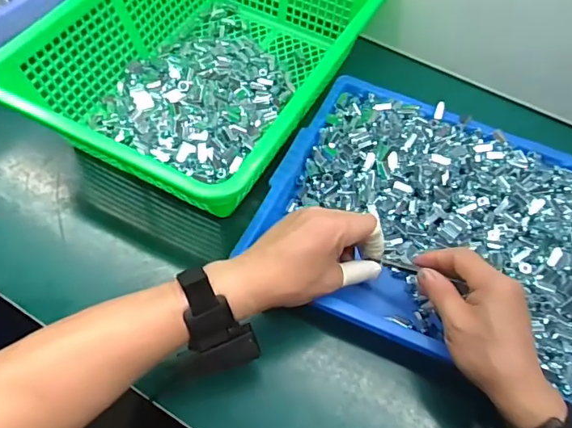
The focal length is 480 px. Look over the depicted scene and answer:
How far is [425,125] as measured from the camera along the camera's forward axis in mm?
544

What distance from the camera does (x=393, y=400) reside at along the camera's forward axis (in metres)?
0.439

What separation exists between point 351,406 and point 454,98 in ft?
1.550

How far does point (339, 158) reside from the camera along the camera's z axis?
54.5 cm

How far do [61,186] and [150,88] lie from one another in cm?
16.1

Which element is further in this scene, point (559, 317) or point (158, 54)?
point (158, 54)

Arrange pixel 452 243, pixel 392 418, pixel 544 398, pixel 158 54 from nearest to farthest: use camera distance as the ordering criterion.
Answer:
pixel 544 398 < pixel 392 418 < pixel 452 243 < pixel 158 54

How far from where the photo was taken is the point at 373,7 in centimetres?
55.8

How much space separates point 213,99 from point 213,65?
7.6 cm

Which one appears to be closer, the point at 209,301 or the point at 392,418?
the point at 209,301

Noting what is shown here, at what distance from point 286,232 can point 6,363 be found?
0.714 feet

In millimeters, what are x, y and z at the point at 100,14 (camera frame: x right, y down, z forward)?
(-217, -236, 589)

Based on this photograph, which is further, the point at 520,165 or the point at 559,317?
the point at 520,165

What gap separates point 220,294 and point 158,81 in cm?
35.5

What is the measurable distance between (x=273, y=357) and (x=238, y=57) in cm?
40.7

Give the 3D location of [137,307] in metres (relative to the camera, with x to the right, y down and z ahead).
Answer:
(-0.112, 0.071, 0.372)

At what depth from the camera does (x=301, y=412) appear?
1.451ft

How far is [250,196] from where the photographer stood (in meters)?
0.540

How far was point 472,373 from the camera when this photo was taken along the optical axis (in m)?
0.366

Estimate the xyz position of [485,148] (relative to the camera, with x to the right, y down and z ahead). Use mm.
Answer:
(228, -75, 536)

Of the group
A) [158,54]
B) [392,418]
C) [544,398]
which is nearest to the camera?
[544,398]

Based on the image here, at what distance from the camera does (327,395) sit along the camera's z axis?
1.466ft

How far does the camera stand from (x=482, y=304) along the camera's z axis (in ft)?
1.225
